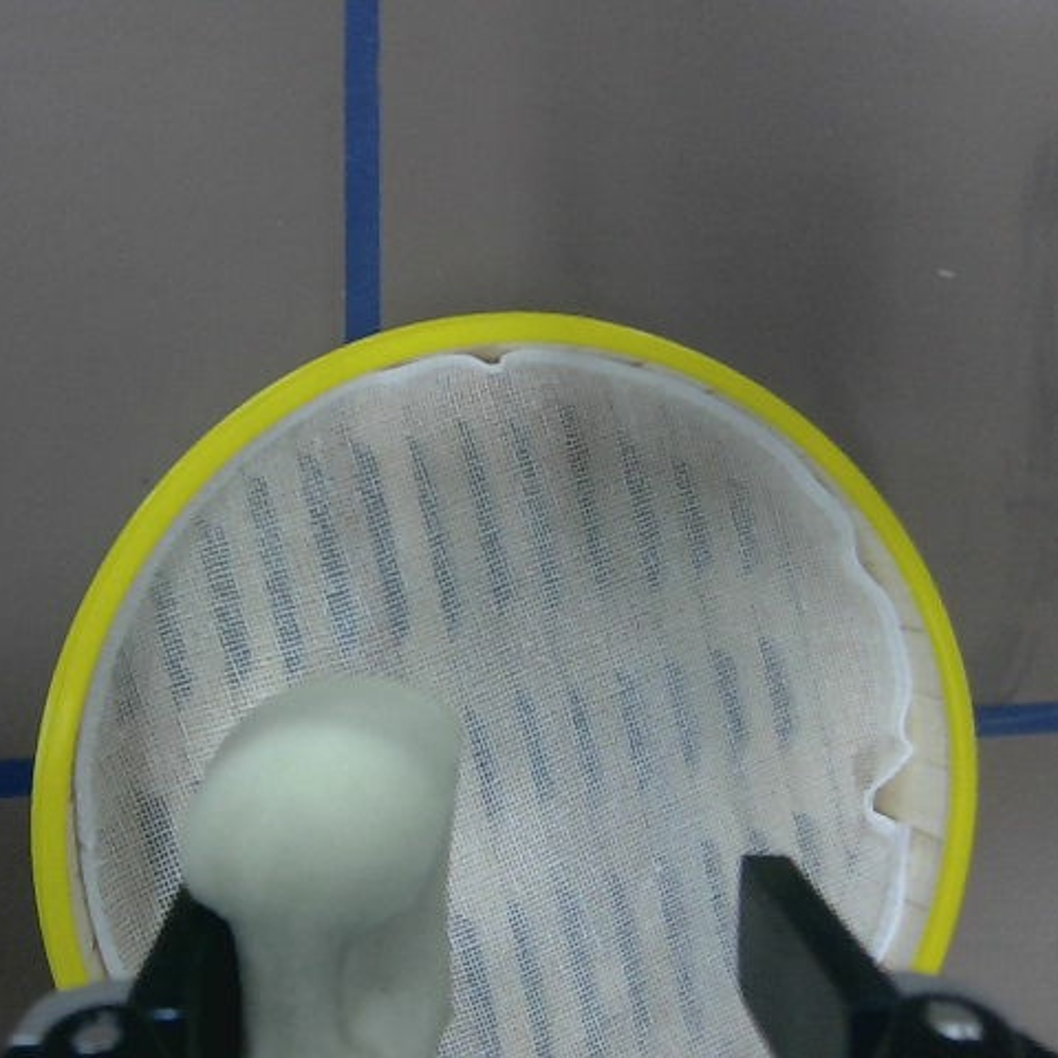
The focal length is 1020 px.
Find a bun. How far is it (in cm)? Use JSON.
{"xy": [331, 847], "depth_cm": 16.2}
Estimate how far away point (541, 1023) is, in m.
0.264
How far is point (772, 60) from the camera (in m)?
0.306
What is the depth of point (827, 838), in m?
0.270
